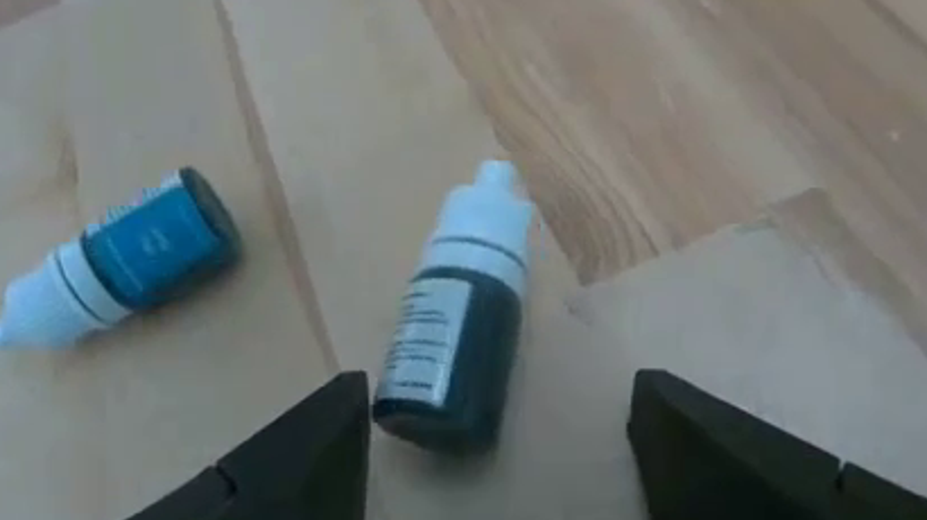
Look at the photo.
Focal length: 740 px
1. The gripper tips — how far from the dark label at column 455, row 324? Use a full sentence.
The Euclidean distance from the gripper fingertips to the dark label at column 455, row 324 is 14mm.
